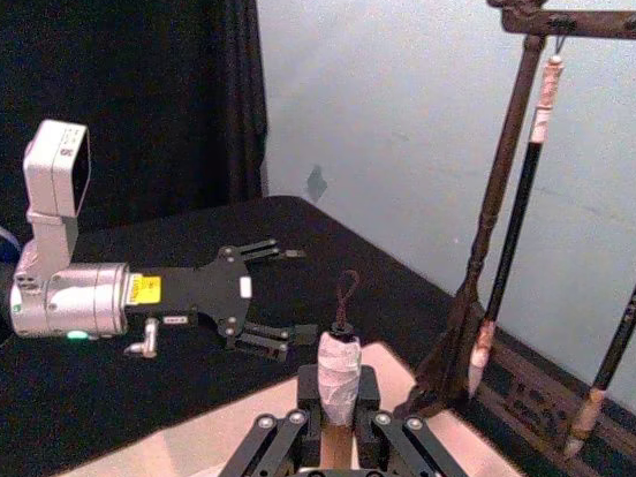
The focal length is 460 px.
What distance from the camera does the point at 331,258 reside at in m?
0.68

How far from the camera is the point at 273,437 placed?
0.13 metres

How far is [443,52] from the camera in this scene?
20.69 inches

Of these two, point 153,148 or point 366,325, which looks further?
point 153,148

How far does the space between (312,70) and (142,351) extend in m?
0.57

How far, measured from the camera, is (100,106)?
0.81 meters

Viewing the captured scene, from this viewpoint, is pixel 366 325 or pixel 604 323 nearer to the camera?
pixel 604 323

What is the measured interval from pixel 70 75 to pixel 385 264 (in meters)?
0.62

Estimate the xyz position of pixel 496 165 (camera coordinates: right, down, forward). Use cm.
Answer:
(12.3, -5.1, 31.3)

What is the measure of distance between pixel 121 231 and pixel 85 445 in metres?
0.44

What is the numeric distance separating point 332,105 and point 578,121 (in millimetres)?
402

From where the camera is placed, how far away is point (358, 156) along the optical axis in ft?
2.33

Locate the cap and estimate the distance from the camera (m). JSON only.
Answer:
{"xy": [340, 365], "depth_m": 0.136}

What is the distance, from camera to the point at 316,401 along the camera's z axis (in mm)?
143

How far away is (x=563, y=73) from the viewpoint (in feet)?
1.36

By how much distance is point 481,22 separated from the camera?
47.4cm

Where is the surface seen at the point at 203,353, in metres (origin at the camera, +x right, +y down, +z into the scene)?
(-0.125, 0.125, 0.494)
